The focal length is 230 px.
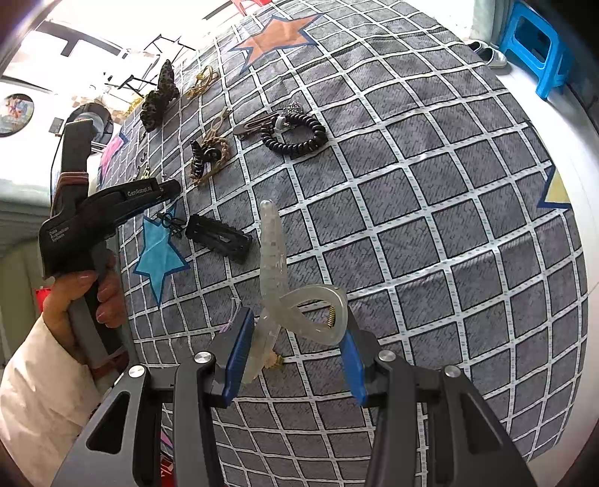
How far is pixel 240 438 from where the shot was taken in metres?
0.199

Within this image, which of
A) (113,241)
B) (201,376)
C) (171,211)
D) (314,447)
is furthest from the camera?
(113,241)

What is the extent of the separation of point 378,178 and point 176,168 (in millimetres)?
244

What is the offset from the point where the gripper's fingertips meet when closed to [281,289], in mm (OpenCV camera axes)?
(-7, -18, -4)

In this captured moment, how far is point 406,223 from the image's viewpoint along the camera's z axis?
149 millimetres

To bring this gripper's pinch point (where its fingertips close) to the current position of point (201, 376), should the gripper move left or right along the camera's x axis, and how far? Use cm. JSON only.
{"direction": "left", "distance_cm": 3.2}

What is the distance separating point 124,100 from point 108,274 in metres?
2.413

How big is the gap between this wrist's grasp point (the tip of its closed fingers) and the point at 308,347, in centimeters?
5.8

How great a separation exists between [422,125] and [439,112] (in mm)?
24

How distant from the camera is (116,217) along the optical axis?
0.431 feet

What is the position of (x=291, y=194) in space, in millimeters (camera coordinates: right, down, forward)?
(-2, -51, 186)

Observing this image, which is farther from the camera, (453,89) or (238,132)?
(238,132)

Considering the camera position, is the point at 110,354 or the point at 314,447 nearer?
the point at 110,354

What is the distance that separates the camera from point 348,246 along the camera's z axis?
16.5 cm

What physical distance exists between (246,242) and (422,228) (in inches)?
5.55

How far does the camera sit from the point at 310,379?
0.171 metres

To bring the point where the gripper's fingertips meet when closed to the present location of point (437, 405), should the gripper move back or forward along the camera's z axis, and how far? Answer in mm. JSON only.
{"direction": "back", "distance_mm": 76}

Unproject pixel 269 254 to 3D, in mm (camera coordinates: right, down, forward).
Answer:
(-13, -1, 127)

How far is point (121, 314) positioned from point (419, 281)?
0.237 meters

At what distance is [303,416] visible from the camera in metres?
0.171

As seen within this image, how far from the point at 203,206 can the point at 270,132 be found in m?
0.104

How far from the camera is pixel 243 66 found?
225mm

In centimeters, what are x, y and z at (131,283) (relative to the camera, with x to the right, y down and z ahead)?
(-25.2, 4.3, 29.4)

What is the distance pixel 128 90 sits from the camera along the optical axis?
133.4 centimetres

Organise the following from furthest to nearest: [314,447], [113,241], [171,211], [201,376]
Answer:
[113,241] → [171,211] → [314,447] → [201,376]

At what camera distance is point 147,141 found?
0.308 metres

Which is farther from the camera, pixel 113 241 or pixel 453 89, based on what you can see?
pixel 113 241
